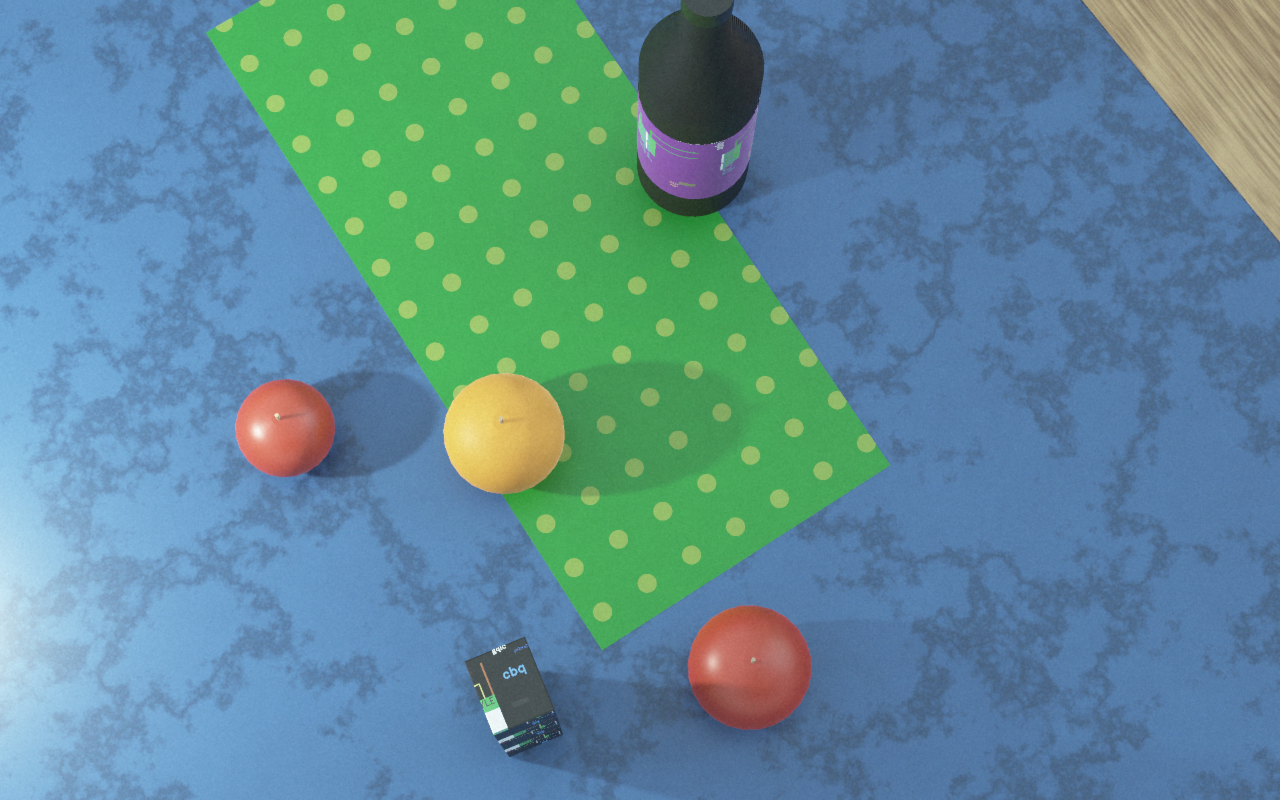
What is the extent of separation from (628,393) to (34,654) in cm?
42.3

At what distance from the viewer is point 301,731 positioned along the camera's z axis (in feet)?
4.903

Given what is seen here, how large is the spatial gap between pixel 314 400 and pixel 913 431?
39.5 centimetres

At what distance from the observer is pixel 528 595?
1.515m

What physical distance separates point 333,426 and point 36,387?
208 millimetres

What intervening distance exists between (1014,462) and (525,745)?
37.4 centimetres

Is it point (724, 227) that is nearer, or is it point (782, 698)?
point (782, 698)

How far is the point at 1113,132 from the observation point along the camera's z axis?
5.206 ft

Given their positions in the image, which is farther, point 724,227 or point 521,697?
point 724,227

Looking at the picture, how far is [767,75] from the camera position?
5.229 feet

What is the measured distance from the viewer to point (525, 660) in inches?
52.00

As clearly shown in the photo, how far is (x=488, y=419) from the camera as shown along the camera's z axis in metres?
1.466

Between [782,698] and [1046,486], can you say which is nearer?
[782,698]

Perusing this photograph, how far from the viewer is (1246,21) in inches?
99.35

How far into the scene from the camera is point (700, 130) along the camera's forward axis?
139.9 centimetres

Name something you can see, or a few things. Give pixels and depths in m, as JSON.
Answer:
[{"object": "bottle", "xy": [697, 107], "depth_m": 1.377}]

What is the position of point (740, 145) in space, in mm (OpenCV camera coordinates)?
(63, -160, 1459)

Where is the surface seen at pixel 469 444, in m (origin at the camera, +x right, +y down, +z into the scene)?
(-0.108, 0.028, 1.469)
